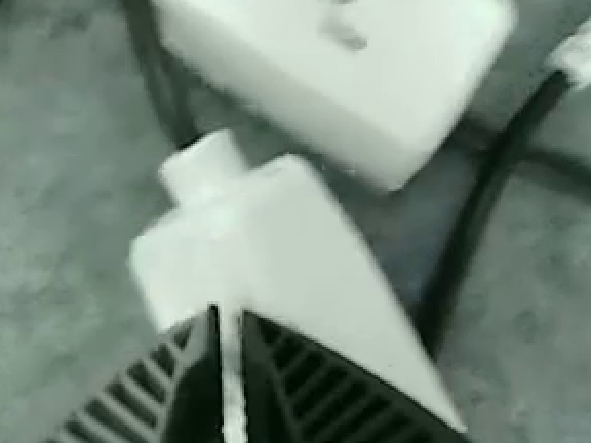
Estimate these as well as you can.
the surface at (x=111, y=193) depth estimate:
15.0 cm
